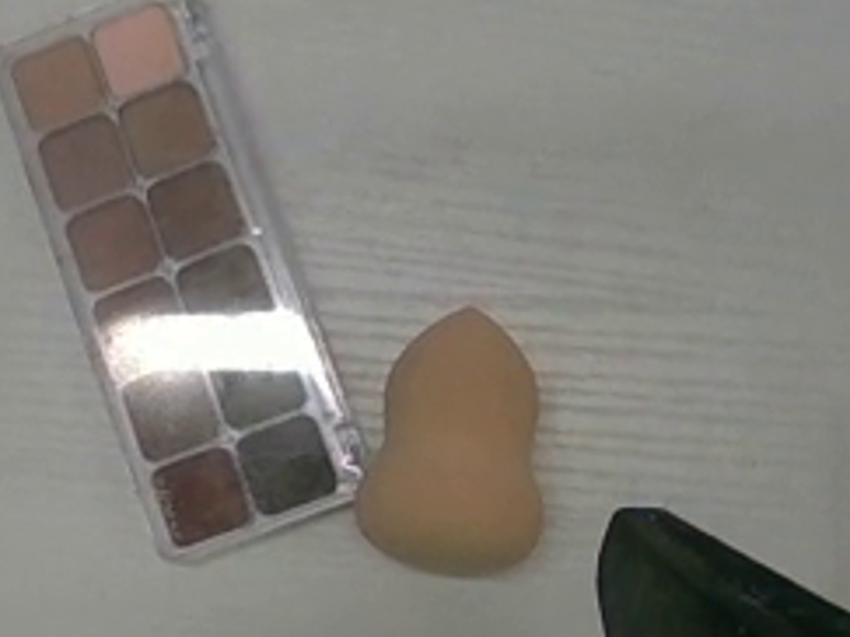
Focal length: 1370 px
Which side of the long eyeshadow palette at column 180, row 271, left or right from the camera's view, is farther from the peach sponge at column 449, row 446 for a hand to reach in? Left
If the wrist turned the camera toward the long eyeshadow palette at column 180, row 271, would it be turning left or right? Left
